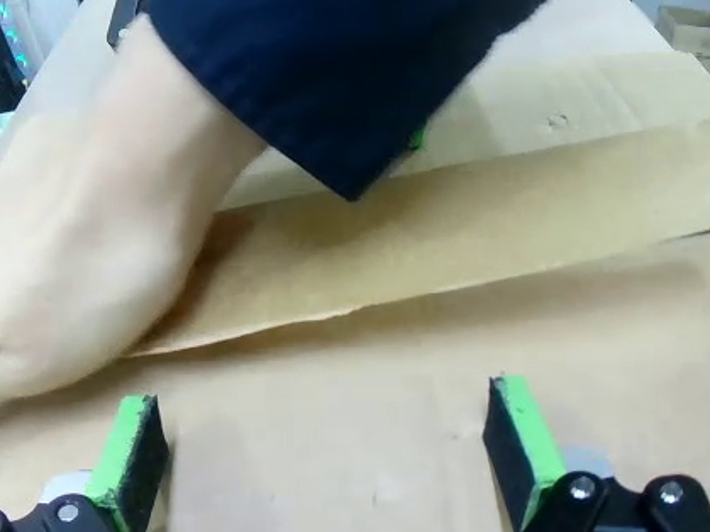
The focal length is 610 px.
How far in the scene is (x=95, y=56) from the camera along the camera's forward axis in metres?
0.521

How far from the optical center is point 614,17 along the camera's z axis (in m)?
0.516

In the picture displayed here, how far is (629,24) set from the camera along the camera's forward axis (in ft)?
1.668

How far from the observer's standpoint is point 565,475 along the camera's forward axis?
0.339ft

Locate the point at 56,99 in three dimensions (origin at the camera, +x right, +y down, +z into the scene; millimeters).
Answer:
(-257, -143, 475)

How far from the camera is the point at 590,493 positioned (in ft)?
0.321

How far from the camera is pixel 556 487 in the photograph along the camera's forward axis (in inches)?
3.99

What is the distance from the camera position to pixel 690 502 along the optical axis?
0.297ft

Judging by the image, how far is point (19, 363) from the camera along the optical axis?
0.526 feet

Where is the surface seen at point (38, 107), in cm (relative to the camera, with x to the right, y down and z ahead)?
(-27.2, -13.5, 46.9)

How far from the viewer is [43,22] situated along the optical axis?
1827 millimetres
